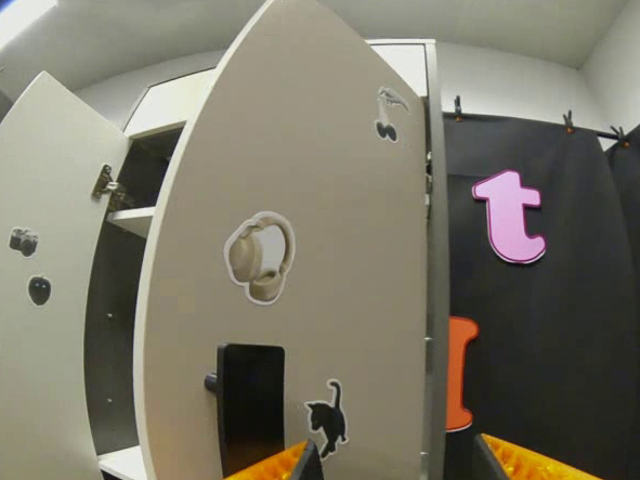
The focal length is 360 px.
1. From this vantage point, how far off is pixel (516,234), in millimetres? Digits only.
734
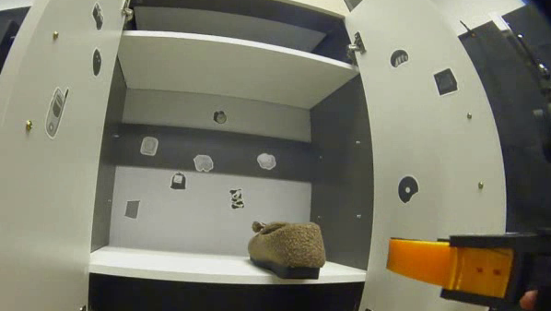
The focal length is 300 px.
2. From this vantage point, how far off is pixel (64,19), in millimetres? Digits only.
215
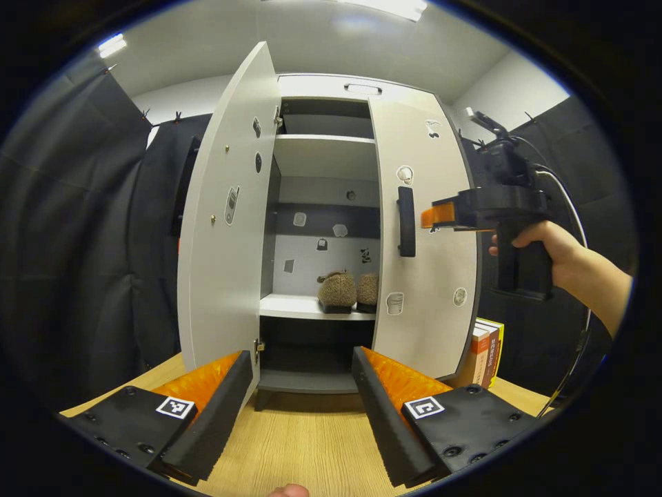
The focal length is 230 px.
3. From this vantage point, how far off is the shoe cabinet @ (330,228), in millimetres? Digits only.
729
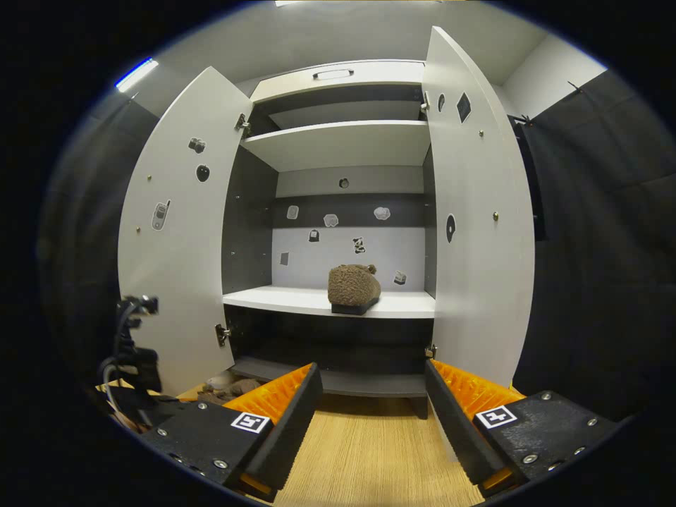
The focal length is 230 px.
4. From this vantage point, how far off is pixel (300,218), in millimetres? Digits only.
739
